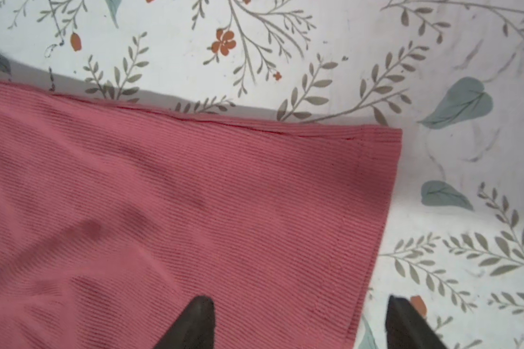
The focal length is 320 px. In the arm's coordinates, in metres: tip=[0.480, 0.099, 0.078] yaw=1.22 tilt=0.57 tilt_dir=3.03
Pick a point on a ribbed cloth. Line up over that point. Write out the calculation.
Ribbed cloth: pixel (44, 217)
Spot straight below the gripper: (315, 257)
Gap right in the image ≈ -0.148 m
Gap up in the image ≈ 0.014 m
Image right, in the arm's axes = (cos(yaw), sin(yaw)) = (cos(1.22), sin(1.22)) = (0.344, 0.939)
Image up, in the arm's axes = (-sin(yaw), cos(yaw)) = (-0.939, 0.344)
Move = gap right × image right + gap up × image up = -0.148 × (0.344, 0.939) + 0.014 × (-0.939, 0.344) = (-0.064, -0.134) m
New position = tip + move = (0.480, 0.099) + (-0.064, -0.134) = (0.416, -0.035) m
Distance to move = √((-0.064)² + (-0.134)²) = 0.148 m
Already lined up (within 0.02 m)? 0.148 ≥ 0.02, so no
